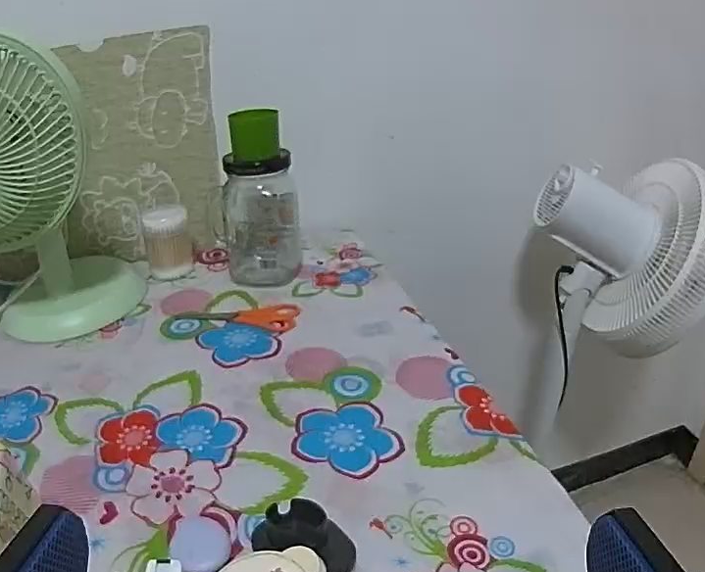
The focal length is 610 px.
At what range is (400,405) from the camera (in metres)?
0.469

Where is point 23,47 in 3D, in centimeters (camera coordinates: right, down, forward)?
(-26.7, -20.3, 41.7)

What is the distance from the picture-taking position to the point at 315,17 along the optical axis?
2.242 ft

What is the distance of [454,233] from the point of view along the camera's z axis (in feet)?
2.857

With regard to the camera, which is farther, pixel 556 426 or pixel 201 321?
pixel 556 426

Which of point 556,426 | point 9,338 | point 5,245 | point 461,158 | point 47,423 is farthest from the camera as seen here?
point 556,426

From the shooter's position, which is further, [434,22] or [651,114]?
[651,114]

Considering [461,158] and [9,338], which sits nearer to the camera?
[9,338]

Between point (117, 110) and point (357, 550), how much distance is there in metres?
0.566

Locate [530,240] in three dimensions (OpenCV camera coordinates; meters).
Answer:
(0.279, -0.074, 0.917)

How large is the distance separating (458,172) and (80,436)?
605mm

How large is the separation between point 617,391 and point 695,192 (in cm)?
59.9

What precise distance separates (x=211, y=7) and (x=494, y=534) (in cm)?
62.0

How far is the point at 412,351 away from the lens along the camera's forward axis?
53.7cm

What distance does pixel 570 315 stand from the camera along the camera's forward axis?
800 millimetres

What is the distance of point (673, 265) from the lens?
676 millimetres

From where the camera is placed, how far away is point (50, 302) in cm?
59.5

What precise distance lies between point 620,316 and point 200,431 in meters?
0.558

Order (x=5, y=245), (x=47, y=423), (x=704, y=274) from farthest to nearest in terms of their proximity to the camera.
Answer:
(x=704, y=274), (x=5, y=245), (x=47, y=423)

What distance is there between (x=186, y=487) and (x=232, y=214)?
1.031 ft

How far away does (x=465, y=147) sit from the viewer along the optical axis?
0.818 metres

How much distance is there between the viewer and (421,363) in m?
0.519

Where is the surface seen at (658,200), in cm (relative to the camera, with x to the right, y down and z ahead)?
(41.7, -12.4, 74.6)
